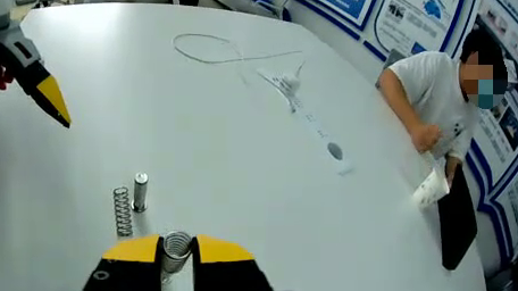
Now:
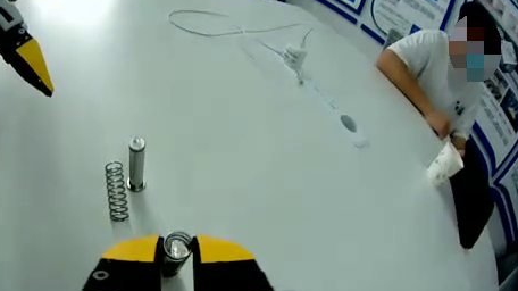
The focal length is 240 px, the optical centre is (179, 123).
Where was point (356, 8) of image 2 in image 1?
[359, 25]
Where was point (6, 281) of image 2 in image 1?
[27, 283]
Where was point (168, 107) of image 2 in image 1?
[168, 137]
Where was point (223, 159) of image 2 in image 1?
[213, 186]
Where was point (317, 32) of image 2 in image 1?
[316, 54]
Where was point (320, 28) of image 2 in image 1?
[320, 50]
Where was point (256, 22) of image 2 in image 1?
[256, 46]
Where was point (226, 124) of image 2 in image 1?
[219, 154]
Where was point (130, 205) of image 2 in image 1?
[133, 223]
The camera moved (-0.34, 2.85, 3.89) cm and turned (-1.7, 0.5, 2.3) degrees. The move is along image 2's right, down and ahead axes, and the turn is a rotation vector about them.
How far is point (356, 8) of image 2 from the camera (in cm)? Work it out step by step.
Match in image 1: (359, 25)
Lens distortion: too large to triangulate
Depth by eye ≈ 150.7 cm
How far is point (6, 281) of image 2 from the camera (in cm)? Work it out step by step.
Match in image 1: (27, 283)
Lens distortion: too large to triangulate
Depth by eye ≈ 11.7 cm
